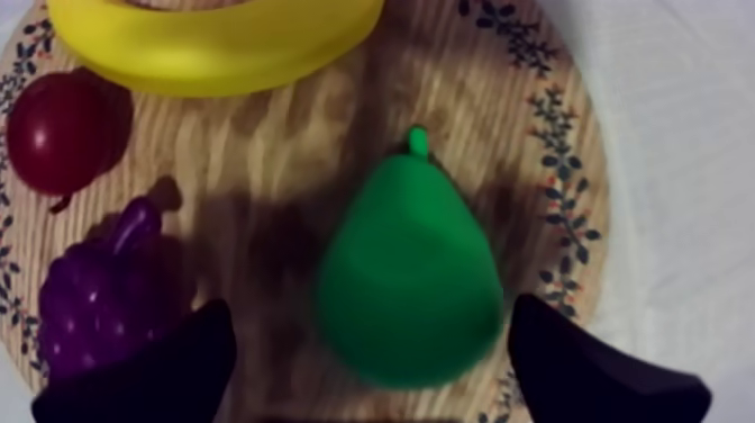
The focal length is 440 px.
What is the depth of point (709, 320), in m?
0.20
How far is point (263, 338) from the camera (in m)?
0.18
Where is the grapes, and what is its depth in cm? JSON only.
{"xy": [102, 291], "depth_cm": 12.3}
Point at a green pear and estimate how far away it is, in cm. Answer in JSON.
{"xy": [410, 276], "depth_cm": 12.8}
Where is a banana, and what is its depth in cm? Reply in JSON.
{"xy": [214, 45], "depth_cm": 12.8}
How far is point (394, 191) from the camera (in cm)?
13.9
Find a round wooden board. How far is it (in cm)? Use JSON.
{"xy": [270, 146], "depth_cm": 16.6}
